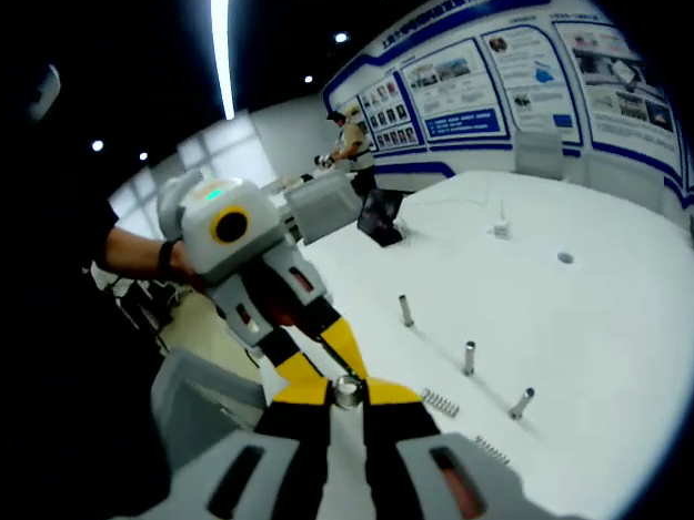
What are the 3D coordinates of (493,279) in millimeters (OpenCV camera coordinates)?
(266, 34, 363)

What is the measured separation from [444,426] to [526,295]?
0.824ft

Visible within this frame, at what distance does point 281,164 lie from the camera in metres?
4.141

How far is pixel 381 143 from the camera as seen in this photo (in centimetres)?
336.5

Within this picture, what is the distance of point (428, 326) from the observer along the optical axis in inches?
13.27

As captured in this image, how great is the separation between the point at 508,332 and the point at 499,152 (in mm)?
2281

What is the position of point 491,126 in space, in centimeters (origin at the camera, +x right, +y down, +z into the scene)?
(137.6, -130.1, 165.7)

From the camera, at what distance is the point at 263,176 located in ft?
13.351

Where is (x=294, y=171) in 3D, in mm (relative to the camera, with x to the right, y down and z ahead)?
(-1021, -1751, 4278)

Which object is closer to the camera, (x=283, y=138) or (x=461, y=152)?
(x=461, y=152)

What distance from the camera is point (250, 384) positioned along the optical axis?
0.324 m

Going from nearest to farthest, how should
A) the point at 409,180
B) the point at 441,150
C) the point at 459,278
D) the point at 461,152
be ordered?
the point at 459,278 → the point at 461,152 → the point at 441,150 → the point at 409,180

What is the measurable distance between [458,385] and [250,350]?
0.243 m

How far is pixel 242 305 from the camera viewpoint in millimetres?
155

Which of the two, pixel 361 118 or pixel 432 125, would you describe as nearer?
pixel 432 125

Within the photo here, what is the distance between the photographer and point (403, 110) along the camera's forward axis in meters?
2.536

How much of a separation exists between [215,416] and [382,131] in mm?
3730

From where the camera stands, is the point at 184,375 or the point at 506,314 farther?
the point at 506,314

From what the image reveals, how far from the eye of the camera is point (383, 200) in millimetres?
651

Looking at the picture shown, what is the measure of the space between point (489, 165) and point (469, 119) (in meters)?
0.532

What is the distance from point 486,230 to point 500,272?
0.185 metres

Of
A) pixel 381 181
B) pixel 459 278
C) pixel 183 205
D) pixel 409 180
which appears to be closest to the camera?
pixel 183 205

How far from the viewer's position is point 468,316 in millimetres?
321
